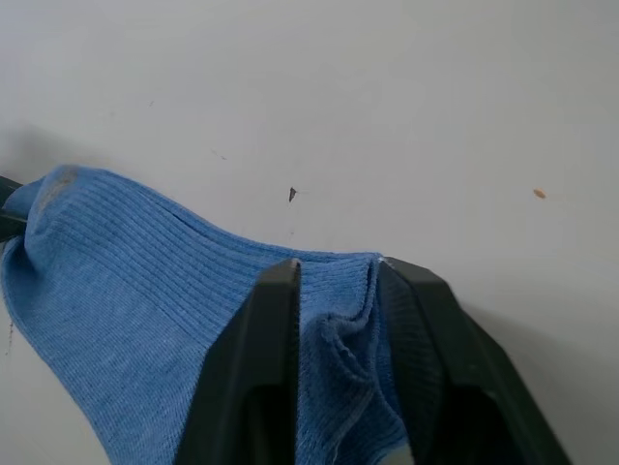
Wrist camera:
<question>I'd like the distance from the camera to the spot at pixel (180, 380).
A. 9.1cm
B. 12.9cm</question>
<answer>B</answer>
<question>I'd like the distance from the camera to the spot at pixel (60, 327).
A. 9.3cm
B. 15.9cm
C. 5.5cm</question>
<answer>B</answer>
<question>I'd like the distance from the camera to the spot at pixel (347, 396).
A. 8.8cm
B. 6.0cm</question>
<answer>A</answer>
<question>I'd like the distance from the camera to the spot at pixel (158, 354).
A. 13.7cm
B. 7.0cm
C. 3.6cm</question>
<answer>A</answer>
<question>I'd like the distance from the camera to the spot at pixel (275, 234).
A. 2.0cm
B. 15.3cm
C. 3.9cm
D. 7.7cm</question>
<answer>B</answer>
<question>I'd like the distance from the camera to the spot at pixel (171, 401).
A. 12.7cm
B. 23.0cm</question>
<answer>A</answer>
